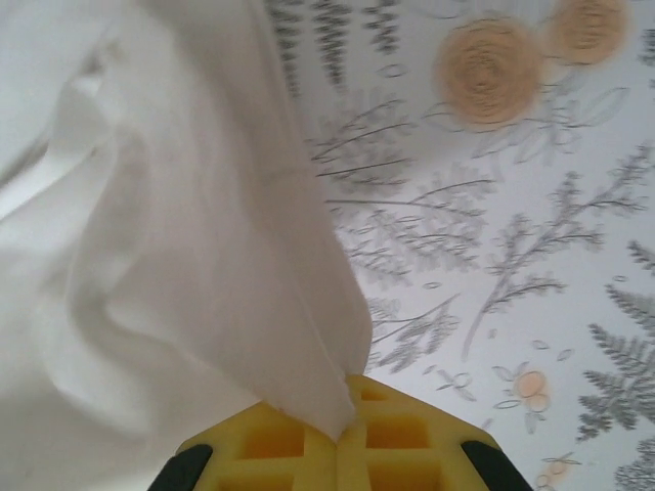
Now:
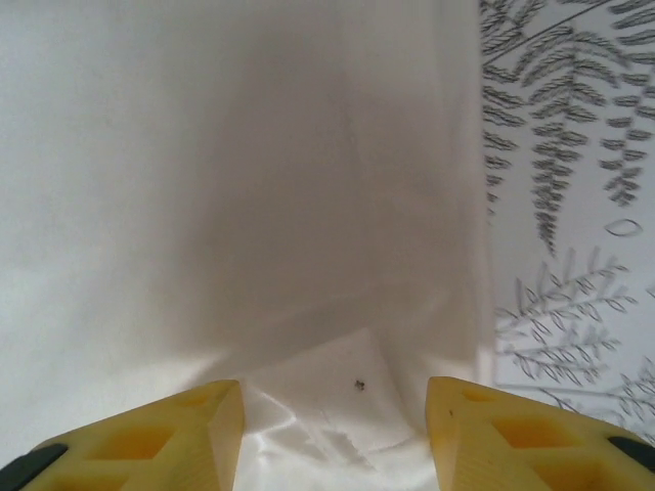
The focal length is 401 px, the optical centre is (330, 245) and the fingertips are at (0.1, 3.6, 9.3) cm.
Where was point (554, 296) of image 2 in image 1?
[352, 127]
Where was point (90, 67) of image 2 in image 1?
out of view
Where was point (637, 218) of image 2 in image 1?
[401, 62]
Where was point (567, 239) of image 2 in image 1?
[352, 83]
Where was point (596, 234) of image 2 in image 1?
[373, 77]
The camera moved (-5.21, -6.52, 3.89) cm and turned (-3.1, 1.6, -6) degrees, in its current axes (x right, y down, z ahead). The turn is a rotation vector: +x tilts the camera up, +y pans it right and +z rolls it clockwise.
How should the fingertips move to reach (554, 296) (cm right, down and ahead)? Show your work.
In image 1: (352, 127)
Lens distortion: small
With the camera's turn undone = (352, 127) rotated by (3.1, -1.6, 6) degrees = (355, 106)
Shift in x = 355 - 554 = -199 px
Pixels from centre = 355 - 330 = 25 px
Depth = (focal length * move right - pixels from centre * move ahead) / shift = (401 * (-5.21) - 25 * 3.89) / (-199) = (-2089.21 - 97.25) / (-199) = -2186.46 / (-199) = 11.0 cm
Right of the camera = (x - centre x) * depth / focal length = (554 - 330) * 11.0 / 401 = 6.1 cm
Down from the camera = (y - centre y) * depth / focal length = (296 - 245) * 11.0 / 401 = 1.4 cm
Offset = (right, down, depth) - fingertips = (6.1, 1.4, 11.0) - (0.1, 3.6, 9.3) = (6.0, -2.2, 1.7) cm
Between the fingers? no
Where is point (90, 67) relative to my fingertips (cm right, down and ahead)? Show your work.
In image 1: out of view, so can't triangulate
Estimated depth ~ 8.9 cm
Right of the camera = (x - centre x) * depth / focal length = (90 - 330) * 8.9 / 401 = -5.3 cm
Down from the camera = (y - centre y) * depth / focal length = (67 - 245) * 8.9 / 401 = -4.0 cm
Offset = (right, down, depth) - fingertips = (-5.3, -4.0, 8.9) - (0.1, 3.6, 9.3) = (-5.4, -7.6, -0.4) cm
Between the fingers? no
